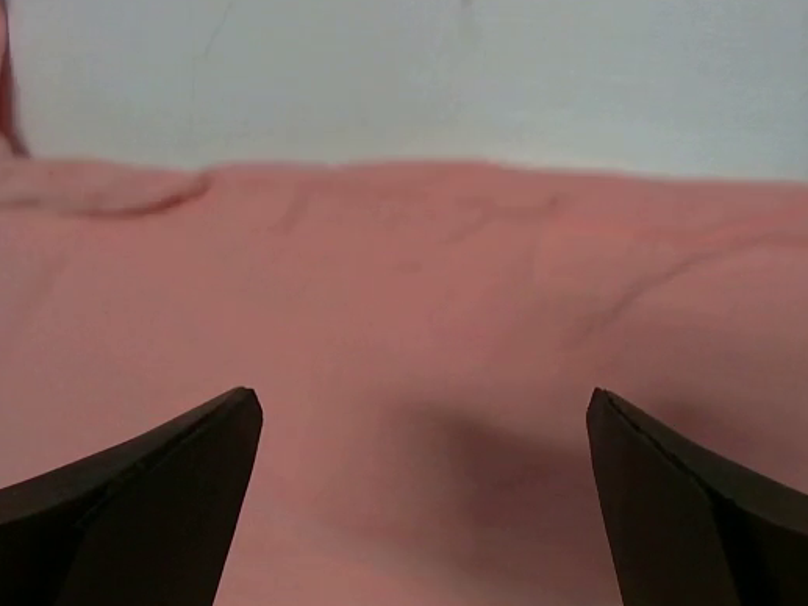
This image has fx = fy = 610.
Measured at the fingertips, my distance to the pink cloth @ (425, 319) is 10 centimeters.
